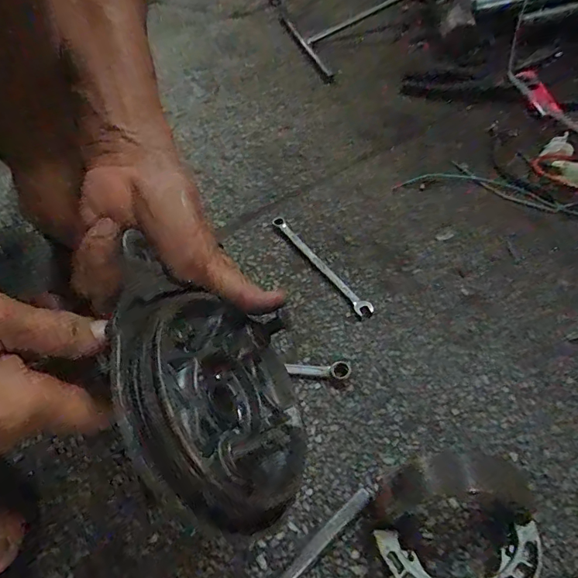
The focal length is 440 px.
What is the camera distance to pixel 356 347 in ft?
1.208

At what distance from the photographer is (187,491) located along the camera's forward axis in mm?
305

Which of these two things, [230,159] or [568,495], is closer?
[568,495]

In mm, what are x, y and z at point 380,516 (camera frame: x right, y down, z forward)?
(62, 155, 297)

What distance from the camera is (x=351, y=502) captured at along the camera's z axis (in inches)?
11.93

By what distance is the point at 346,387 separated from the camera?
34.8 centimetres

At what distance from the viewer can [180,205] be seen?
0.246m

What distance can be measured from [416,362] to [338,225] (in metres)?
0.163

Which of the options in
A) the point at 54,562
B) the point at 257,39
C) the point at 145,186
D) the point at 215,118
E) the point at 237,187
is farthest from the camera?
the point at 257,39

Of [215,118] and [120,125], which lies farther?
[215,118]

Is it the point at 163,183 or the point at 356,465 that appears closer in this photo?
the point at 163,183

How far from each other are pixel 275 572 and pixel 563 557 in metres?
0.188

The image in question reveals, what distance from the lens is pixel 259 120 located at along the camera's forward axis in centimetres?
54.1

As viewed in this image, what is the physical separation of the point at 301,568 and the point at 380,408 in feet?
0.401

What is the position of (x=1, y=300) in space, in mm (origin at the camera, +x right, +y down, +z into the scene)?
(-125, 5, 190)

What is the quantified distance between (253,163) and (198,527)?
1.207 feet

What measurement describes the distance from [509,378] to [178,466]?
263 mm

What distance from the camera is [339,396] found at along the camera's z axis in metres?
0.344

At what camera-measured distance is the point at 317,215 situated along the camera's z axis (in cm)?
45.1

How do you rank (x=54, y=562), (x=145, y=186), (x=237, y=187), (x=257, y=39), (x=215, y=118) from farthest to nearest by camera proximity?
(x=257, y=39), (x=215, y=118), (x=237, y=187), (x=54, y=562), (x=145, y=186)

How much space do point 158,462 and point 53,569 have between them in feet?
0.293

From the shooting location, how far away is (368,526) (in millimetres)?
293

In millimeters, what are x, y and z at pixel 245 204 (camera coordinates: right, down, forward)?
(-45, -90, 466)
